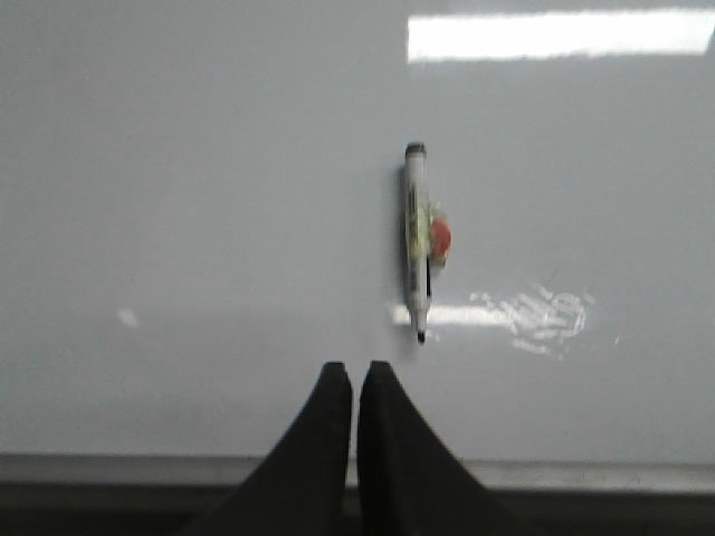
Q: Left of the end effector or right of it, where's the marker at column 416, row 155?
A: right
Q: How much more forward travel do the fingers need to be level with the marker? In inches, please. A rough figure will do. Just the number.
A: 11
